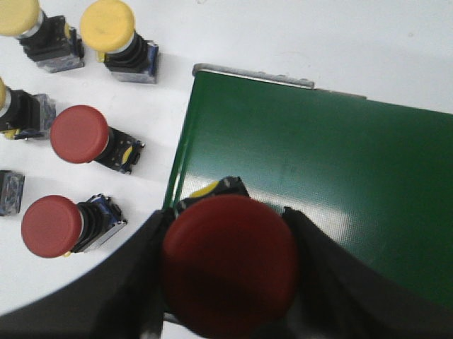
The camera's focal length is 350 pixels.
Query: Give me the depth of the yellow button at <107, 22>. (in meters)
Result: Close to 0.235m.
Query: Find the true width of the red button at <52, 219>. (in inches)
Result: Probably around 1.5in.
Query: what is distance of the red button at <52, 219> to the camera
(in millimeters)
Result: 215mm from the camera.
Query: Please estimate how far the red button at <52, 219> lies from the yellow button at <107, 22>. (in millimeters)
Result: About 133mm apart.
